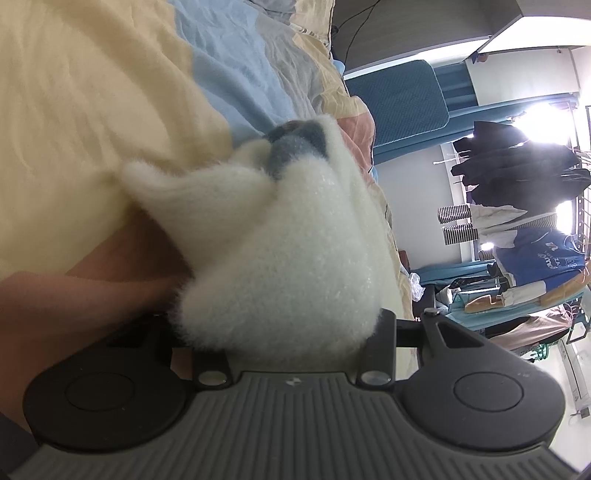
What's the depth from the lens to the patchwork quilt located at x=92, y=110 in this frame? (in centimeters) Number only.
10
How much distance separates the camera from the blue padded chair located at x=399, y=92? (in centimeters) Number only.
120
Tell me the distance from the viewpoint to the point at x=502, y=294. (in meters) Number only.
1.19
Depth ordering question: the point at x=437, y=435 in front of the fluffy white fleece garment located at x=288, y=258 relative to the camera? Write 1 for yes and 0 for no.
1
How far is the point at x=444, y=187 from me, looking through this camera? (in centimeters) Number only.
216
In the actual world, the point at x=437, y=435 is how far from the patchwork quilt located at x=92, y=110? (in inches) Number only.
7
